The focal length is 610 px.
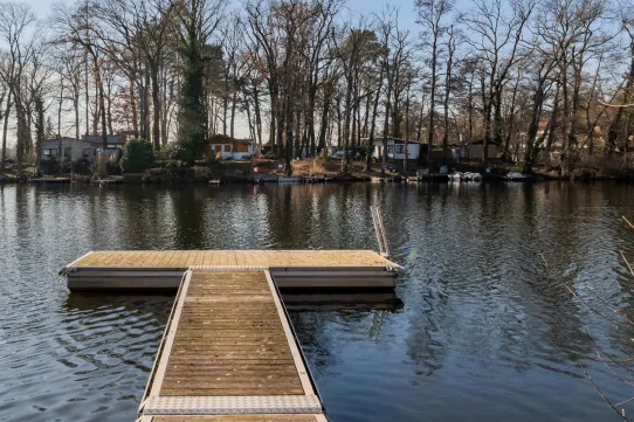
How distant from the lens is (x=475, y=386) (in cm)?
1006

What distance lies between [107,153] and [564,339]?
58.5m

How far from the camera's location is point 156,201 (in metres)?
37.6

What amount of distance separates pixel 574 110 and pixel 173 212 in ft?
136

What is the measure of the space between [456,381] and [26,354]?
24.7 ft

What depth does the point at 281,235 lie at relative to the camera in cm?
2414

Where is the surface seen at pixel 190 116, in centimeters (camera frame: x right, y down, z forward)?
(-1169, -871, 5454)

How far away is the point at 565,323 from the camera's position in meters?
13.5

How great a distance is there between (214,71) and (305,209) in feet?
105

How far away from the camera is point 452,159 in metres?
68.4

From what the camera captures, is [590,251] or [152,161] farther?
[152,161]

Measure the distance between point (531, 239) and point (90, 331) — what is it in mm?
17300

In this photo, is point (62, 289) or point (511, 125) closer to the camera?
point (62, 289)

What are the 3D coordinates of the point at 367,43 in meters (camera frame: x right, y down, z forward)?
(4.99, -16.72, 60.53)

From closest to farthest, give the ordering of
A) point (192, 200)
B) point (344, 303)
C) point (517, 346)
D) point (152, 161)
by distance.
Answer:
point (517, 346) → point (344, 303) → point (192, 200) → point (152, 161)

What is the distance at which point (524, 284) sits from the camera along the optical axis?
16.8m

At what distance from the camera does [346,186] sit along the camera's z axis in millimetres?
52218

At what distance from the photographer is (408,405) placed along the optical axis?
930cm

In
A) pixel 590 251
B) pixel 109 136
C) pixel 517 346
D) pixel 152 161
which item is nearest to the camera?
pixel 517 346

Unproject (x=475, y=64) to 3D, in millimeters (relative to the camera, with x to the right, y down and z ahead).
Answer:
(16338, -15324, 64683)

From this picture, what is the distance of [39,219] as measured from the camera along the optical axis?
29.3 m

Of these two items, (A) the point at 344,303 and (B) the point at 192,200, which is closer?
(A) the point at 344,303

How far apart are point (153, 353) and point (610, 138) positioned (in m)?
53.9
